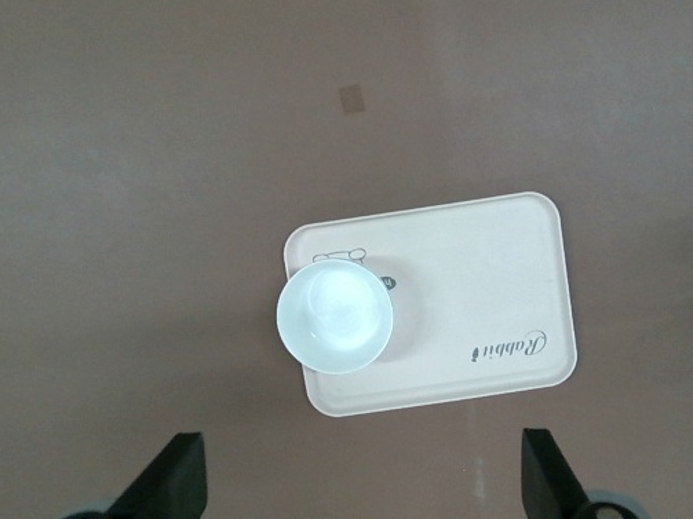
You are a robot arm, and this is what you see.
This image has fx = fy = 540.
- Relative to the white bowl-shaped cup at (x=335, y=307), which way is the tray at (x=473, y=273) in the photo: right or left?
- Right.
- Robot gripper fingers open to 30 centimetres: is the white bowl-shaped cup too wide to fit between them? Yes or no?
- No.
